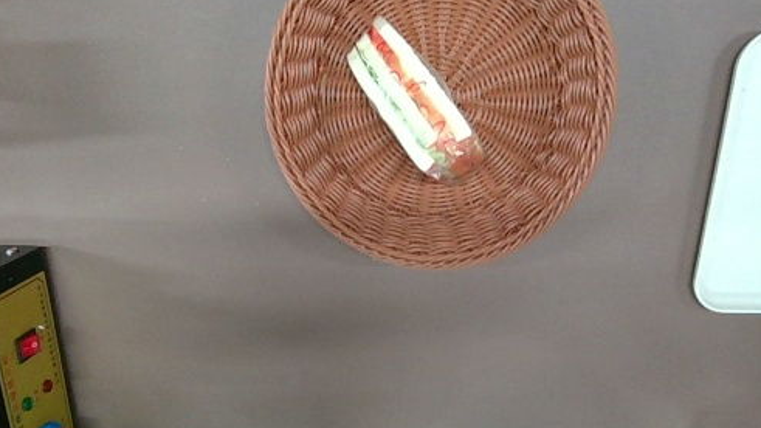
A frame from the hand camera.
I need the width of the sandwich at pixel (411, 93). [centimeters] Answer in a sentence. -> The true width of the sandwich at pixel (411, 93) is 4.9 cm.
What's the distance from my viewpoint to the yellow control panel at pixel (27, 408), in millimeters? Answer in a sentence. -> The yellow control panel at pixel (27, 408) lies at roughly 590 mm from the camera.
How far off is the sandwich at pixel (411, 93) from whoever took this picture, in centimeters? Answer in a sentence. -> The camera is separated from the sandwich at pixel (411, 93) by 46.2 cm.
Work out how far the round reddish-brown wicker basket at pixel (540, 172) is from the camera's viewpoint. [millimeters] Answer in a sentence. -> Measured from the camera, the round reddish-brown wicker basket at pixel (540, 172) is 549 mm away.
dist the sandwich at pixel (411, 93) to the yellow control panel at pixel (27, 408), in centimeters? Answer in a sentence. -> Measured point to point, the sandwich at pixel (411, 93) and the yellow control panel at pixel (27, 408) are 47.7 cm apart.
